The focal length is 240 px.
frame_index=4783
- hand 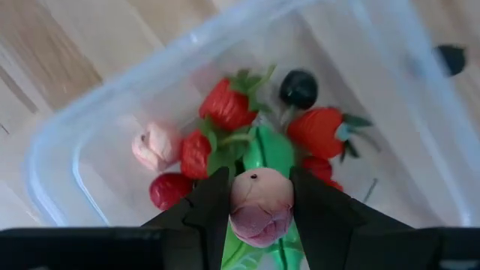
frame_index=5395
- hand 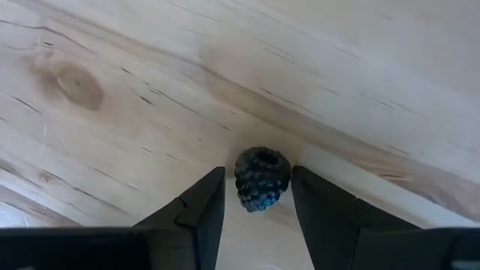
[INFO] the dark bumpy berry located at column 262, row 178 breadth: 0.02 m.
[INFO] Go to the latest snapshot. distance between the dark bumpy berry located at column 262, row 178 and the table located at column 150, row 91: 0.06 m.
